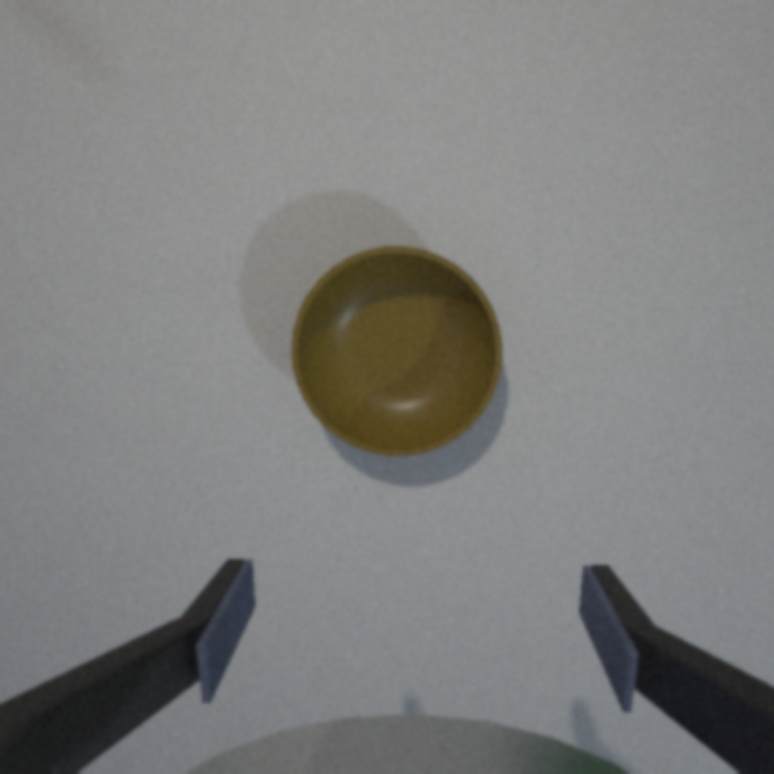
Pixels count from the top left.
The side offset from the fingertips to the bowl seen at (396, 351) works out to 1.1cm to the left.
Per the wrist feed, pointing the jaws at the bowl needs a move up.
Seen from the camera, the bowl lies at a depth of 27.3cm.
